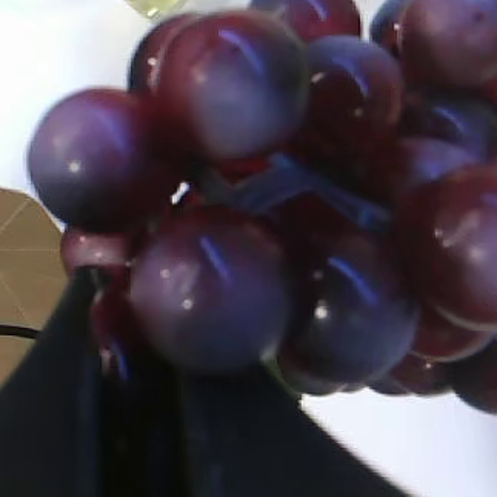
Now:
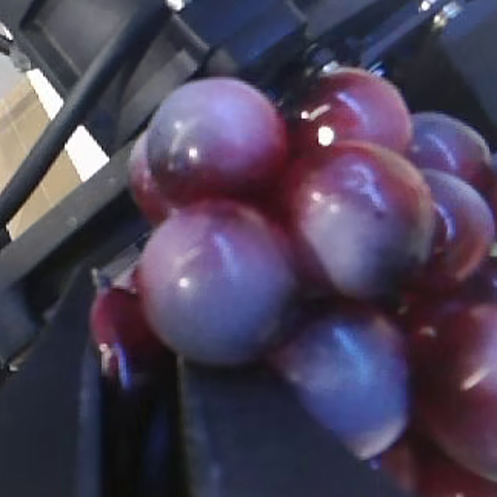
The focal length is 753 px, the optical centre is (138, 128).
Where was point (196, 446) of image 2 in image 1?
on the gripper
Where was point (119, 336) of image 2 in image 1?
on the gripper
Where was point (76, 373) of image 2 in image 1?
on the gripper
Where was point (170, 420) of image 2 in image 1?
on the gripper
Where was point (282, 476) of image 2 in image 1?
on the gripper
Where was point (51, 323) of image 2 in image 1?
on the gripper
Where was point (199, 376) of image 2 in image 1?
on the gripper
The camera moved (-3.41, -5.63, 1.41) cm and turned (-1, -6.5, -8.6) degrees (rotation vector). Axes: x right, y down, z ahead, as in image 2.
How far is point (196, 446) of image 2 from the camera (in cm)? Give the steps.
Same point in image 1: it moves with the camera, so can't triangulate
Estimated depth ≈ 7.2 cm
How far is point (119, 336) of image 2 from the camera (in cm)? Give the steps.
Same point in image 1: it moves with the camera, so can't triangulate
Estimated depth ≈ 9.1 cm
